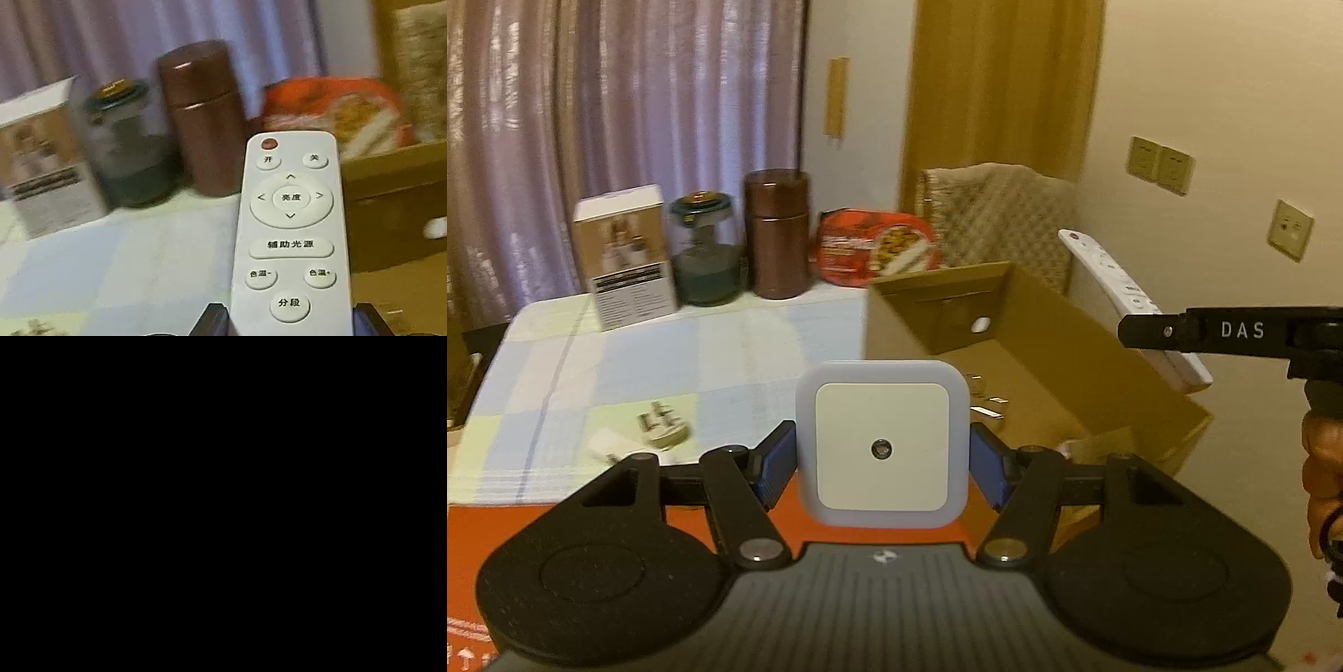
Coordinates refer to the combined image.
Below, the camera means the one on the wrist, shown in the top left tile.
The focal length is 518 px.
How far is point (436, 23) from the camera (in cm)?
66.6
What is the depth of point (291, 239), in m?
0.156
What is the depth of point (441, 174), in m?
0.470
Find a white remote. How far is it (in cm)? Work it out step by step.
Location: (291, 260)
Edges: (230, 294), (351, 294)
Apparent size = 351 - 230 = 121 px
Actual size ~ 3.4 cm
Distance = focal length * actual size / apparent size = 518 * 3.4 / 121 = 14.6 cm
